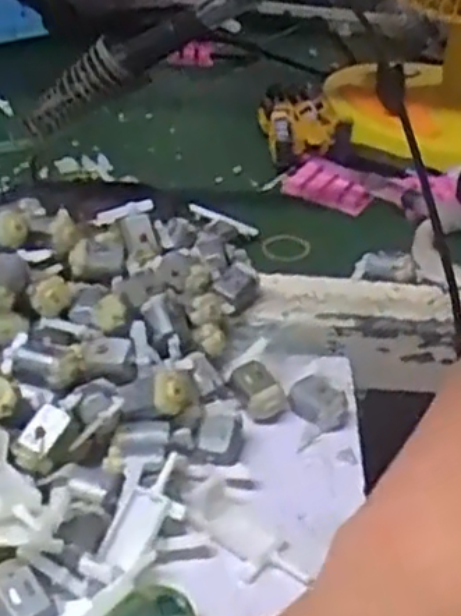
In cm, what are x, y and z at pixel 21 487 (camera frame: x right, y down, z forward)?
(-8.3, 7.1, 37.6)

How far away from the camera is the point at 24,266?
1.471 feet

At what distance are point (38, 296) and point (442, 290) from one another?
23.2 cm

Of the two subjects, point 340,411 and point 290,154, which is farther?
point 290,154

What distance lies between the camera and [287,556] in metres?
0.38

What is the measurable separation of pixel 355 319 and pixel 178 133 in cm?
27.7

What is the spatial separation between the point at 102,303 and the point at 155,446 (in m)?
0.08

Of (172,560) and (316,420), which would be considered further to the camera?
(316,420)

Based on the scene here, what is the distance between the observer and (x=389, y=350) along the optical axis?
0.50 m

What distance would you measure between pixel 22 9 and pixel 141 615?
696mm

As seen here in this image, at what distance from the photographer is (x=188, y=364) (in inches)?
17.77

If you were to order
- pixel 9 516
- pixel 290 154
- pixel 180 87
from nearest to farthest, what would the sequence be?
pixel 9 516 → pixel 290 154 → pixel 180 87

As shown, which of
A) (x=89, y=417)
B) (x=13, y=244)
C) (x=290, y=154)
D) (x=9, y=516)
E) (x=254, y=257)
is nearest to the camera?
(x=9, y=516)

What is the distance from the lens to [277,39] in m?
0.89

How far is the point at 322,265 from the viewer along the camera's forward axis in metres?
0.55

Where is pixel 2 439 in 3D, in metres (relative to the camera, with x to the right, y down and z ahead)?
(-0.093, 0.053, 0.385)

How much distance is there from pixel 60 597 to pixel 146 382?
0.10 meters

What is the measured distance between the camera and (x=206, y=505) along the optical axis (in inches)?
15.55

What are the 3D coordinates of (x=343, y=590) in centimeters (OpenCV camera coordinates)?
(3.1, 7.8, 25.7)

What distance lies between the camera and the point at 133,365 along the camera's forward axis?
0.43m

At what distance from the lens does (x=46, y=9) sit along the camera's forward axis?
0.91 m

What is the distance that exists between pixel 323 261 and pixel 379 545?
0.30 metres

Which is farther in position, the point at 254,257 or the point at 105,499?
the point at 254,257
